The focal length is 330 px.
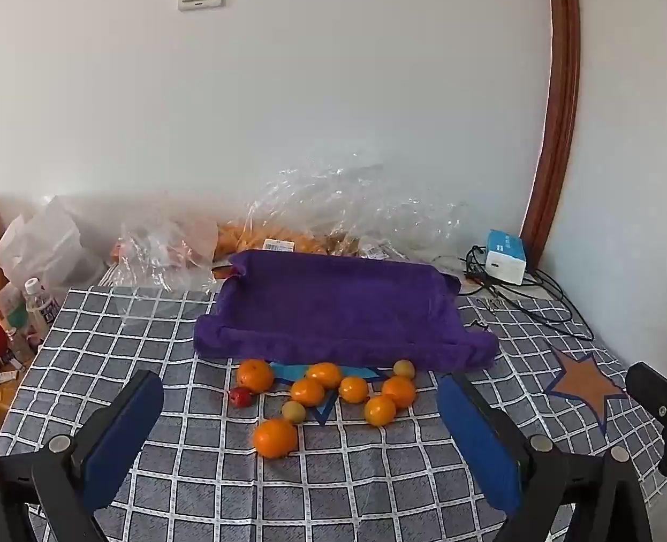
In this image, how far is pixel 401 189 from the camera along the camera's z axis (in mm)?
654

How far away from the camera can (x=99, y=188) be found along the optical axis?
1.861 ft

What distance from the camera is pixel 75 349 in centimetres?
33.6

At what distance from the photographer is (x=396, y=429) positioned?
1.053 feet

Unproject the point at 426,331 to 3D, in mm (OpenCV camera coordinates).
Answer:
(138, 87, 465)

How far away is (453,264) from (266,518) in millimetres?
563

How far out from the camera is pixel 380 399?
1.080 feet

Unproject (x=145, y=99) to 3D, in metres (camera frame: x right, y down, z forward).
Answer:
(-0.357, -0.341, 0.502)

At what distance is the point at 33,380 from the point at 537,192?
105.3 cm

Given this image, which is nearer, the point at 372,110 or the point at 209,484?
the point at 209,484

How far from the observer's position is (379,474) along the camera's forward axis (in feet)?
0.899

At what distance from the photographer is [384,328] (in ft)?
1.504

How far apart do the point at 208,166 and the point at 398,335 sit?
0.472 metres

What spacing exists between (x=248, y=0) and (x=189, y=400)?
2.156ft

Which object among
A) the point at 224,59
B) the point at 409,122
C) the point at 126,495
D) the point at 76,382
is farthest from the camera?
the point at 409,122

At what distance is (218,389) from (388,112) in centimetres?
57.2

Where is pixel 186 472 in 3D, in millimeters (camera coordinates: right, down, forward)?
(-133, 189, 244)

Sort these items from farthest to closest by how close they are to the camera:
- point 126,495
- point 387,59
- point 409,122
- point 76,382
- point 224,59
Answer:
point 409,122 → point 387,59 → point 224,59 → point 76,382 → point 126,495

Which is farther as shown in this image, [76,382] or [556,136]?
[556,136]

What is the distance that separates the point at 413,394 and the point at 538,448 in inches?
11.77

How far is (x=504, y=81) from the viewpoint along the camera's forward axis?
57.9 cm

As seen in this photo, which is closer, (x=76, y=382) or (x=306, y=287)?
(x=76, y=382)

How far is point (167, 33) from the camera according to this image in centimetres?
44.3
